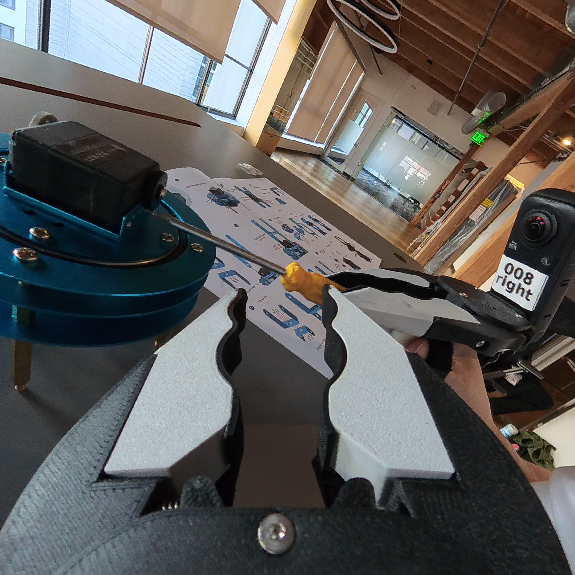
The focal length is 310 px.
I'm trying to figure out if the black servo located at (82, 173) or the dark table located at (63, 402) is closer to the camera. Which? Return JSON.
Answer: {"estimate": "black servo"}
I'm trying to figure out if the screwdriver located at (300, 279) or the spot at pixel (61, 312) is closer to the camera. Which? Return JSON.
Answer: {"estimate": "spot at pixel (61, 312)"}
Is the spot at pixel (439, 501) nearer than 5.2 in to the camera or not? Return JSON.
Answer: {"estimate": true}
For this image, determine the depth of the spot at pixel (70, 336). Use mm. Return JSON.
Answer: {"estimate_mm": 115}
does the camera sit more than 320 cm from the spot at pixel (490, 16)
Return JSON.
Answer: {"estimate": true}
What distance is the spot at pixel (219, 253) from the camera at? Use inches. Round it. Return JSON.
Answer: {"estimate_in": 12}
